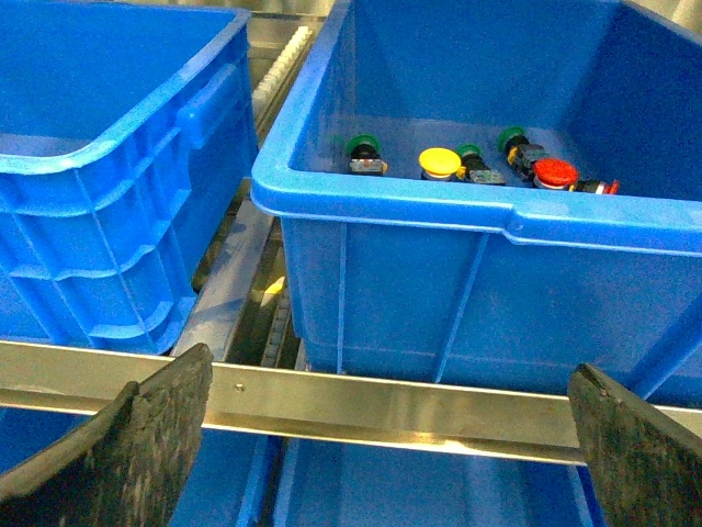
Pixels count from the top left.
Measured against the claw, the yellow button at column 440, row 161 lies right.
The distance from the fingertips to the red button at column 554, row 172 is 390 millimeters.
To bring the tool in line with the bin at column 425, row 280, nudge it right.
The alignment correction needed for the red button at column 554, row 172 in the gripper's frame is 191 millimeters right and 61 millimeters down.
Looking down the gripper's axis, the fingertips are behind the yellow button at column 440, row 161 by 345 millimeters.
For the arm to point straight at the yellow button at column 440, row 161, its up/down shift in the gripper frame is 54 millimeters down.
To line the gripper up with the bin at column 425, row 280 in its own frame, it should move 30 millimeters right and 49 millimeters down.
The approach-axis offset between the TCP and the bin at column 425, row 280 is 115 millimeters.
